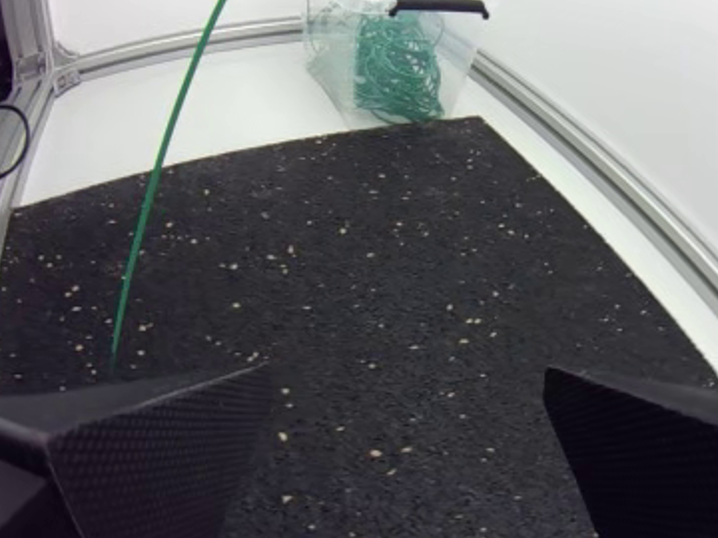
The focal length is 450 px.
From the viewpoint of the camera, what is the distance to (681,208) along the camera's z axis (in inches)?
17.00

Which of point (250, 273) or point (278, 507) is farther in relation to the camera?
point (250, 273)

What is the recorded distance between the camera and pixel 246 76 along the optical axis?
0.631m

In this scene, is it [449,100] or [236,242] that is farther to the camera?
[449,100]

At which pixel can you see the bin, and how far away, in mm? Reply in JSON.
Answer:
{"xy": [383, 44], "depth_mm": 457}

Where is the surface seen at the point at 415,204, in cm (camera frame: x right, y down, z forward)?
(5.4, -6.2, 43.2)

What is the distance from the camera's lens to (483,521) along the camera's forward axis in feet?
0.783

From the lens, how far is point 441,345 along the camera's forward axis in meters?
0.326

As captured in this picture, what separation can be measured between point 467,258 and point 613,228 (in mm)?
205

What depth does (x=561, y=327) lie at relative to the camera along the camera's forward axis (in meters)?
0.341

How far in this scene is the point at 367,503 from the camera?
24.7cm

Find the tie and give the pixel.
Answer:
(162, 152)

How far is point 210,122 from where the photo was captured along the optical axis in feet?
1.755

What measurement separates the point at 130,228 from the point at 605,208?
514mm

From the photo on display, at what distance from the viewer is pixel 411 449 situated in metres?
0.271

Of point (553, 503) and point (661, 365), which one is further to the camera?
point (661, 365)

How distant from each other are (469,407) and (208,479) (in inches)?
9.63

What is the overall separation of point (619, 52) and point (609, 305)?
13.29 inches

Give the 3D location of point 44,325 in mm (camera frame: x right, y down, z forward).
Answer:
(-262, 48, 309)
